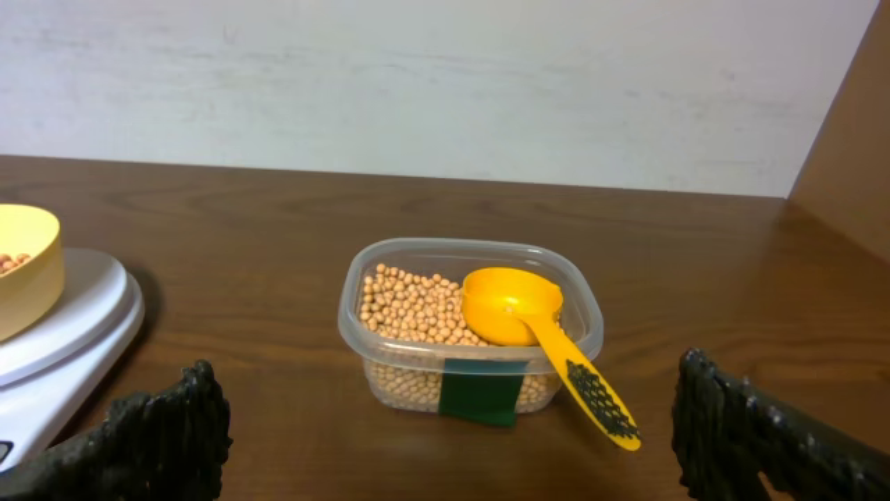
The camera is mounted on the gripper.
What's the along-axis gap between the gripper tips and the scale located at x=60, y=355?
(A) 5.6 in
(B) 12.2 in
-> A
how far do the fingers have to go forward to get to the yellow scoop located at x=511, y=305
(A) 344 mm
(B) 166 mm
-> B
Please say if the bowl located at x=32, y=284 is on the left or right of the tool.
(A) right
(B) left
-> B
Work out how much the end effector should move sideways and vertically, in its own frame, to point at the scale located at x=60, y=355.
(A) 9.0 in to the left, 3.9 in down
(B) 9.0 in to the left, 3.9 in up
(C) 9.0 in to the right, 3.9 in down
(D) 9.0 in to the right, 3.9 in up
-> A
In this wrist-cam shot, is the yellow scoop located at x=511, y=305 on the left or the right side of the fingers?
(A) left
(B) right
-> B
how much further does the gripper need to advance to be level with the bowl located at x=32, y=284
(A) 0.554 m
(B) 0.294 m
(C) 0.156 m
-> C
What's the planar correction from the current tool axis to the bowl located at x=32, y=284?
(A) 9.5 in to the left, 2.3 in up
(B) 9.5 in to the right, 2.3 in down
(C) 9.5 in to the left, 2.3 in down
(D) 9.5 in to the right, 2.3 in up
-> C
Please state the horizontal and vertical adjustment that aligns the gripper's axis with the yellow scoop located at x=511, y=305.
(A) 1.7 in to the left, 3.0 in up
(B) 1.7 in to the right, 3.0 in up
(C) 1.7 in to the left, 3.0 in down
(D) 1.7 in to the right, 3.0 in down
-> D
